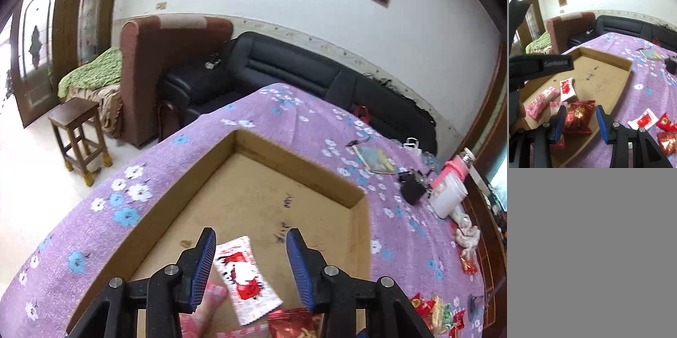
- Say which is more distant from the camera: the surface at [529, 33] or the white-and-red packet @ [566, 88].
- the surface at [529, 33]
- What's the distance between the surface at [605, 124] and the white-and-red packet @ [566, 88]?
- ~144 millimeters
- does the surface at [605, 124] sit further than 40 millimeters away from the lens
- yes
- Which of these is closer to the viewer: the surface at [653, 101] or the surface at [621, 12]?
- the surface at [653, 101]
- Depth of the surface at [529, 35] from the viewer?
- ~2071 millimeters
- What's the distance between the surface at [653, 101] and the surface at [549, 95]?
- ~256 millimeters
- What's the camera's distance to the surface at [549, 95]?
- ~188 millimeters
